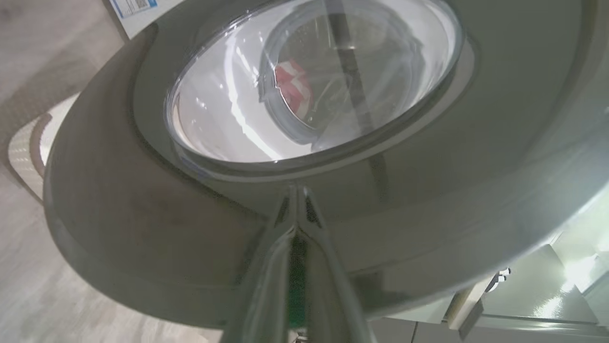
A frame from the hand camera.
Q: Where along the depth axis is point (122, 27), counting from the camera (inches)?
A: about 20 inches
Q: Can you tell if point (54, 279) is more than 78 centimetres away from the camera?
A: no
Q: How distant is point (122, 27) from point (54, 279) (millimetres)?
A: about 546 millimetres
